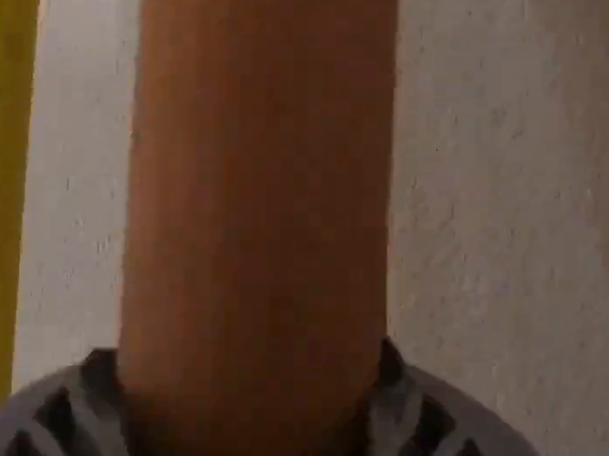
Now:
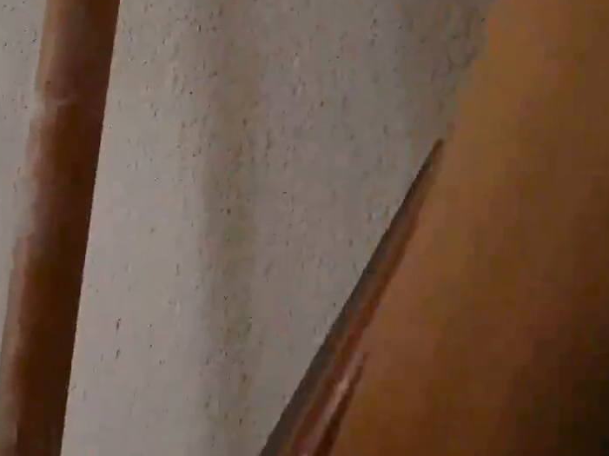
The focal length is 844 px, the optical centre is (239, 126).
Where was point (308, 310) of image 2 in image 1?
out of view
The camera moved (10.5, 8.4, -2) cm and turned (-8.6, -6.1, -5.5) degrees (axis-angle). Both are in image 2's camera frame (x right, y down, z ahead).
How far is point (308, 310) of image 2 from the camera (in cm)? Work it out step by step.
Match in image 1: out of view, so can't triangulate
Depth by eye ≈ 35.7 cm
